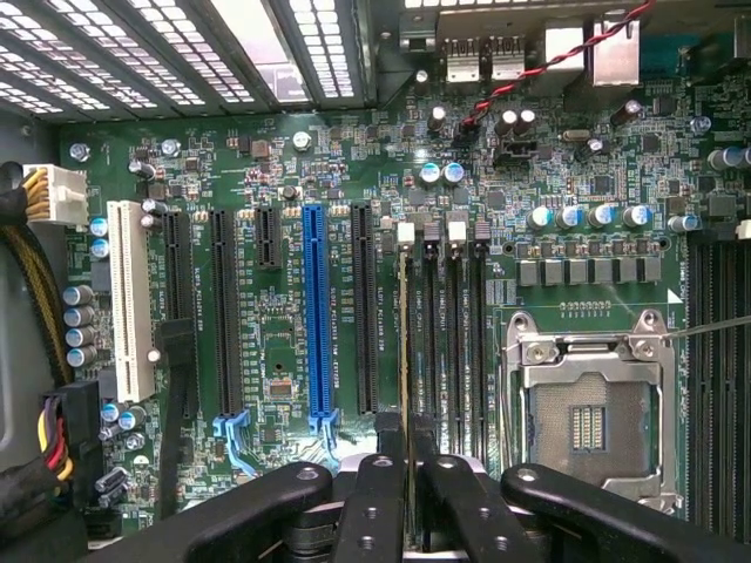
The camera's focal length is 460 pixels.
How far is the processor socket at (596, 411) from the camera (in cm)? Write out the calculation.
Actual span ≈ 6.8 cm
Opposite edges: (520, 415), (675, 408)
Span in the image = √((675 - 520)² + (415 - 408)²) = 155 px
Distance from the camera = focal length × actual span / span in the image = 460 × 6.8 / 155 = 20.2 cm
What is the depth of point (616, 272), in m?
0.197
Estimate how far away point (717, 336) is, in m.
0.200
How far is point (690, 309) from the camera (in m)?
0.200
